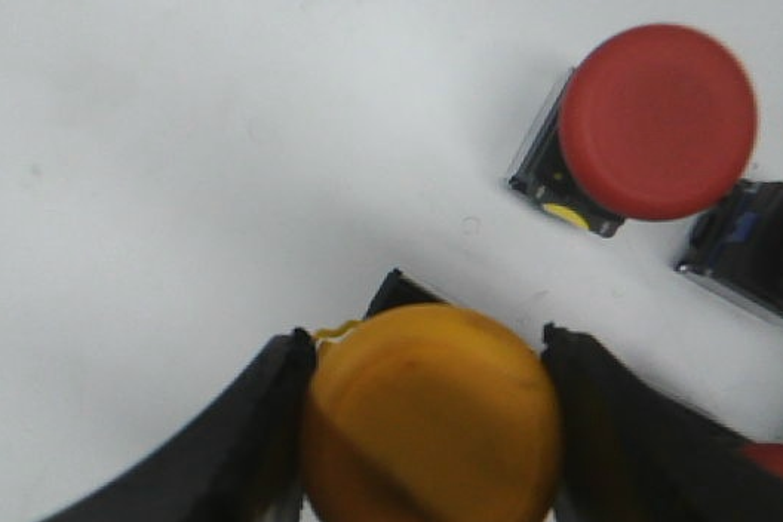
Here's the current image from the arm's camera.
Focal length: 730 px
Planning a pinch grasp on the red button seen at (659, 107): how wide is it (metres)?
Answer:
~0.038 m
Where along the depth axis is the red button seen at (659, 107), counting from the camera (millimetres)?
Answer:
~143 mm
